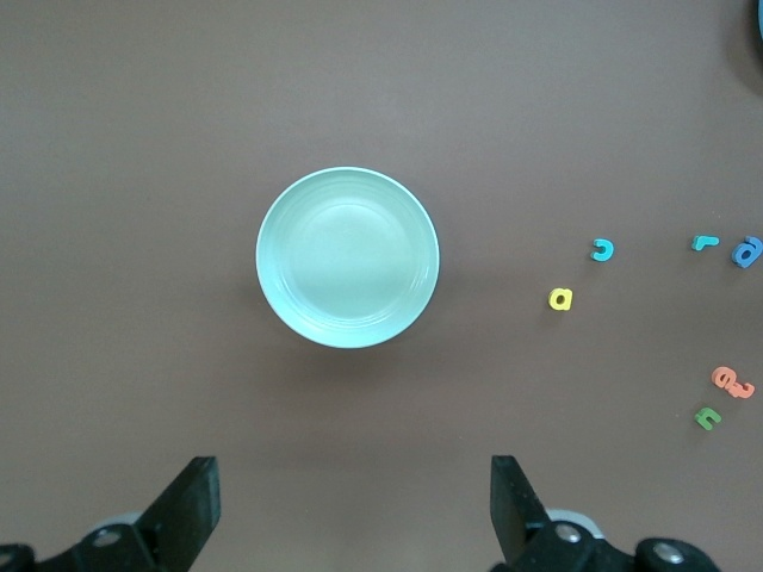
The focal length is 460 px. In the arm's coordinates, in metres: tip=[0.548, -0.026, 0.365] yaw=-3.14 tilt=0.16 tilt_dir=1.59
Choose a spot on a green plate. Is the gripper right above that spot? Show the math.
Green plate: pixel (348, 255)
Where the gripper would land: (374, 265)
Error right in the image ≈ -0.029 m
Error up in the image ≈ 0.012 m
Image right, in the arm's axes = (cos(yaw), sin(yaw)) = (cos(-3.14), sin(-3.14)) = (-1.000, -0.002)
Image up, in the arm's axes = (-sin(yaw), cos(yaw)) = (0.002, -1.000)
Move = error right × image right + error up × image up = -0.029 × (-1.000, -0.002) + 0.012 × (0.002, -1.000) = (0.029, -0.012) m
Goal = tip + move = (0.548, -0.026) + (0.029, -0.012) = (0.577, -0.038) m
Length of the move = √(0.029² + (-0.012)²) = 0.031 m
Lined up (within 0.02 m)? 0.031 ≥ 0.02, so no
